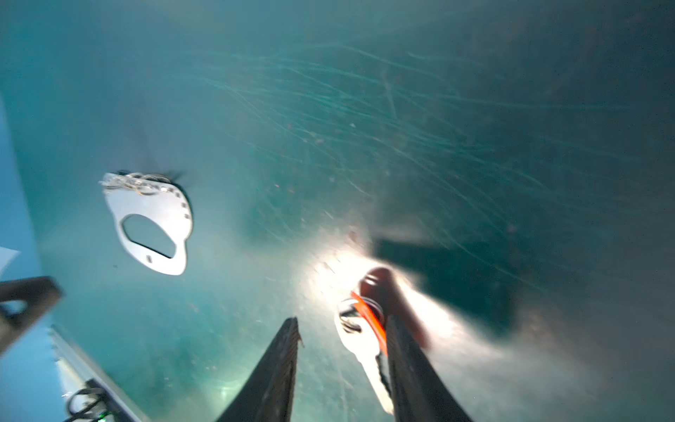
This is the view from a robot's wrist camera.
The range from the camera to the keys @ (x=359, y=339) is 12.4 cm.
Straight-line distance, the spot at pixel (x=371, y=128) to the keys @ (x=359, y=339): 10.1 cm.
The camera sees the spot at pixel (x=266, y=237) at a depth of 15.2 cm.
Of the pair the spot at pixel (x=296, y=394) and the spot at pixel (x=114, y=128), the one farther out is the spot at pixel (x=114, y=128).
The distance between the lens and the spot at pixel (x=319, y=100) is 11.9 cm.
